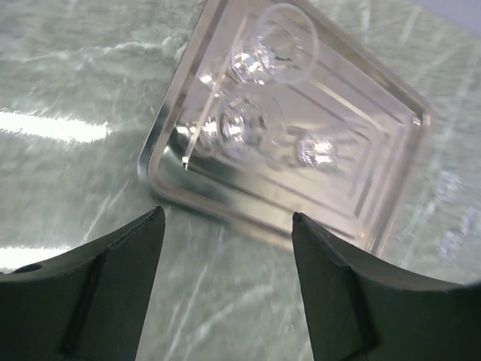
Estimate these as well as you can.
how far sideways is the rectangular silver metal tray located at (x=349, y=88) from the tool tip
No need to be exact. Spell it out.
one hundred forty millimetres right
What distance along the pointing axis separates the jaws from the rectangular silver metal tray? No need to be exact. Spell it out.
two hundred forty-three millimetres
